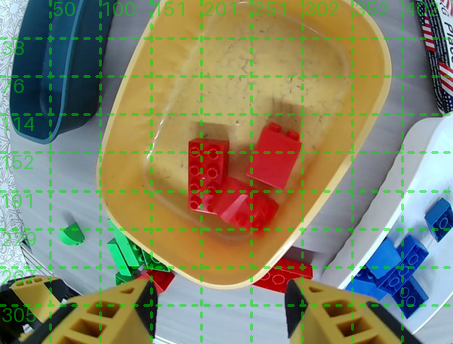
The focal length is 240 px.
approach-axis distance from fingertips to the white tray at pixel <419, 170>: 5 centimeters
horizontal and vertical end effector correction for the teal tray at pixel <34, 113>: 29 centimeters to the left, then 5 centimeters up
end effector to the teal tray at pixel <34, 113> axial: 21 centimeters
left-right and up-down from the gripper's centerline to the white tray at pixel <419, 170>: 13 centimeters to the right, then 3 centimeters up
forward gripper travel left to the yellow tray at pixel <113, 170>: 12 centimeters
